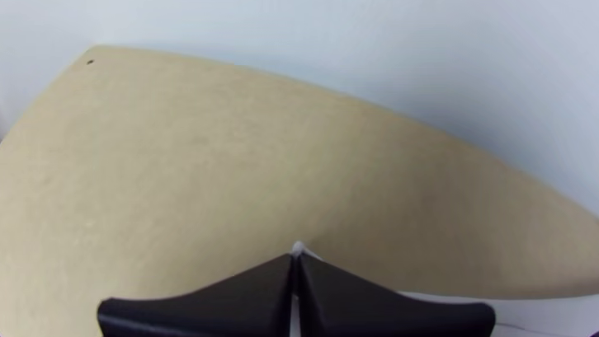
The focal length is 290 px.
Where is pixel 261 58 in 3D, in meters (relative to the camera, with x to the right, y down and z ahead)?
(-0.030, -0.087, 0.212)

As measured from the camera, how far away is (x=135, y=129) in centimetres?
14.8

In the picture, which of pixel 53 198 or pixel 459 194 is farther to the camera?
pixel 459 194

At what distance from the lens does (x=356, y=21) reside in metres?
0.17

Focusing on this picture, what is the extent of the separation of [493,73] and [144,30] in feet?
0.94

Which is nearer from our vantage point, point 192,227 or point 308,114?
point 192,227

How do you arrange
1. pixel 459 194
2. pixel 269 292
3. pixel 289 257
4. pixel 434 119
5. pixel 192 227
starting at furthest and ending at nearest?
pixel 434 119 > pixel 459 194 > pixel 192 227 > pixel 289 257 > pixel 269 292

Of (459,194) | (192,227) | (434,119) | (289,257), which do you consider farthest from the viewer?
(434,119)

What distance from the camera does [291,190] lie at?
0.14 metres

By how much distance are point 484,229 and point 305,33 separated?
0.584 ft

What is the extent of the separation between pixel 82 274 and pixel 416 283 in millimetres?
160

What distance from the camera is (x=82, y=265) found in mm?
99

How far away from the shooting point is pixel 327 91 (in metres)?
0.19

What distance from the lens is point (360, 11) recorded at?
0.17 metres

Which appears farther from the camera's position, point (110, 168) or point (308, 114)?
point (308, 114)

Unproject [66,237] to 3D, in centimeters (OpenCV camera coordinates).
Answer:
(-11.7, 3.3, 10.4)

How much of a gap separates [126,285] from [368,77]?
205 millimetres

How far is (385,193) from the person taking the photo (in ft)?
0.49

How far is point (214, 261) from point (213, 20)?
17.3 centimetres

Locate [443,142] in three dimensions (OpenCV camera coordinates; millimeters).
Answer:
(102, -20, 184)

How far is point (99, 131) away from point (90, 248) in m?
0.08

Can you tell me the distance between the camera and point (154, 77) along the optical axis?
0.18 meters

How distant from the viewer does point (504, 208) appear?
0.16 m
